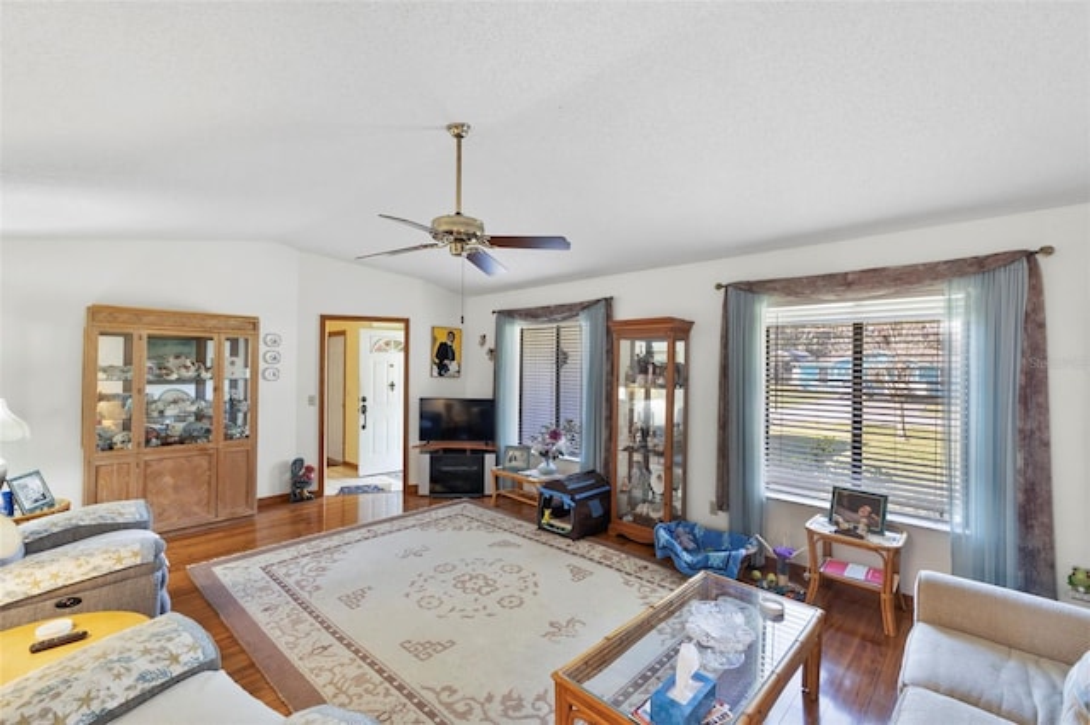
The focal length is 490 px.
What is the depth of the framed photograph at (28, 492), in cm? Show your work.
Endpoints: (24, 473), (38, 512)
True span ≈ 28.8 cm
Span in pixels = √((38 − 24)² + (512 − 473)²) = 41 px
Depth = focal length × true span / span in pixels = 490 × 28.8 / 41 = 344.2 cm
